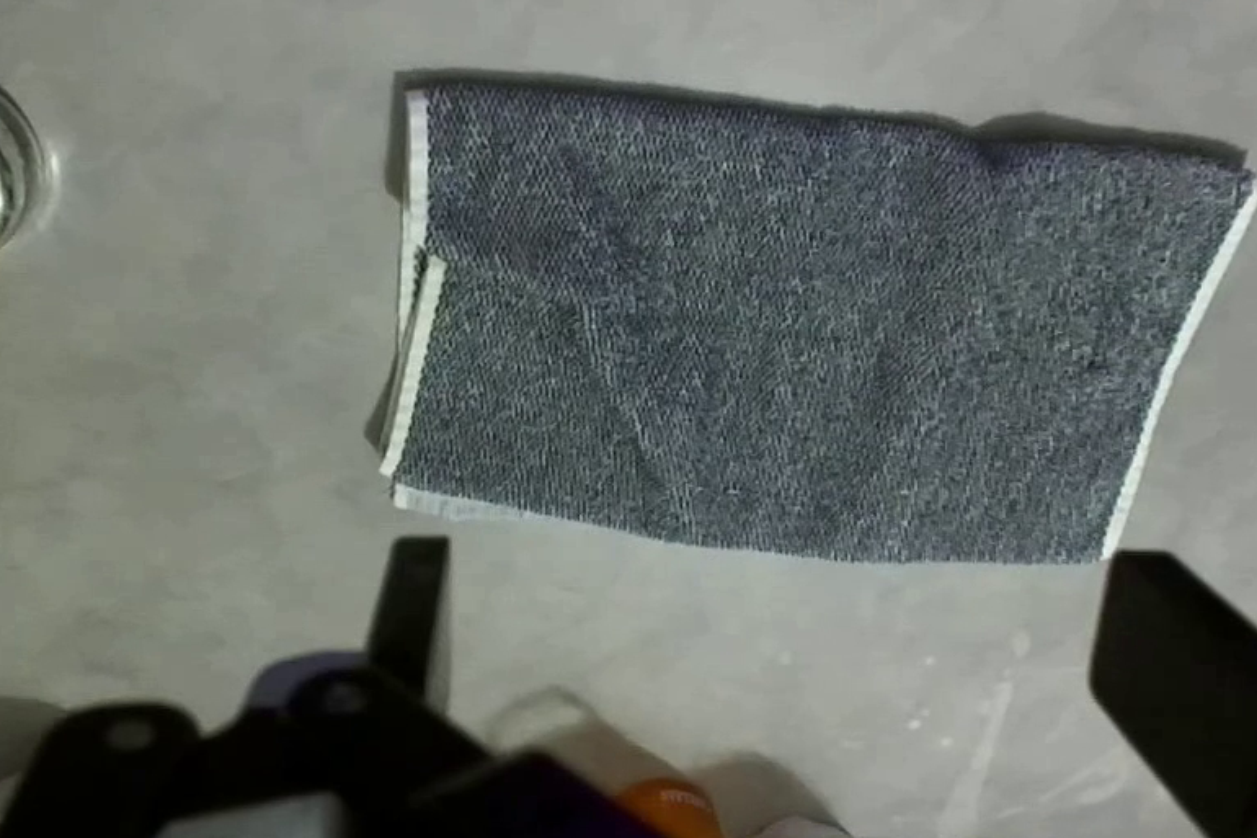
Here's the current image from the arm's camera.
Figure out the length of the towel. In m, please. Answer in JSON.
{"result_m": 0.418}
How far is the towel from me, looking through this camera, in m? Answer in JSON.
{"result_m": 0.610}
